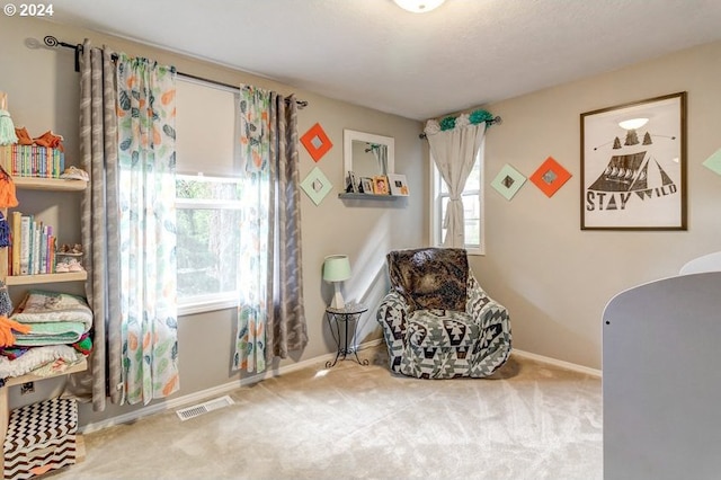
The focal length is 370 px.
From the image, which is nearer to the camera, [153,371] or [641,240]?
[153,371]

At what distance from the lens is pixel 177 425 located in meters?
2.31

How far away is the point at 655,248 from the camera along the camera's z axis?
2.75 m

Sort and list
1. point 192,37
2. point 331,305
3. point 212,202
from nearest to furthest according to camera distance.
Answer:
point 192,37 → point 212,202 → point 331,305

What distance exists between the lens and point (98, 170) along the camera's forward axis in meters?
2.12

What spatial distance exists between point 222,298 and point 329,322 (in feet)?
3.55

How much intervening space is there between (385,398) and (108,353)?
5.87 ft

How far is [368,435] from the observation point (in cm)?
217

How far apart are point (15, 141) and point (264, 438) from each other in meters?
1.98

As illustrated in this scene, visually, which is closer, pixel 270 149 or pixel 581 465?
pixel 581 465

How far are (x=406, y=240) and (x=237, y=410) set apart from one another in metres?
2.43

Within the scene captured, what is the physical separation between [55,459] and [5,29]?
2.28 meters

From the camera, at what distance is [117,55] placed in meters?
2.23

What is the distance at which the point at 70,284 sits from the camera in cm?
221

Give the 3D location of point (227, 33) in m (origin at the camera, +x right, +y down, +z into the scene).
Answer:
(-0.83, -1.28, 2.29)

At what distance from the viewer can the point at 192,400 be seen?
2.64 metres

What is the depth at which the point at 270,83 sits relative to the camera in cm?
303

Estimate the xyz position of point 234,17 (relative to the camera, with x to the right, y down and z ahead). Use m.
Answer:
(-0.72, -1.27, 2.12)

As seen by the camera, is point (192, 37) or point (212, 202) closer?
point (192, 37)

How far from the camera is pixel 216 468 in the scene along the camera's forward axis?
1896mm

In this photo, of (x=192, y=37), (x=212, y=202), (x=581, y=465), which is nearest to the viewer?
(x=581, y=465)

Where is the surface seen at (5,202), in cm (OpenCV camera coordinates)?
(-160, -17, 167)

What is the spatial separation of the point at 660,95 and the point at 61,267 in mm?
4020
